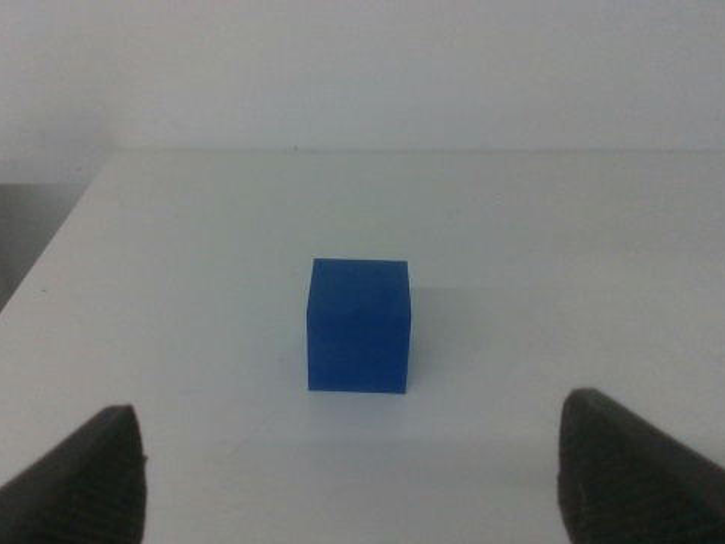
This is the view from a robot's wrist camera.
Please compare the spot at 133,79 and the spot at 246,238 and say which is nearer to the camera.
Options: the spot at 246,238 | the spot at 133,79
the spot at 246,238
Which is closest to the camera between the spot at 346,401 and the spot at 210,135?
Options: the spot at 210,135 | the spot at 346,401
the spot at 346,401
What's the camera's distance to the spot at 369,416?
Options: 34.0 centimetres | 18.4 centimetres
34.0 centimetres
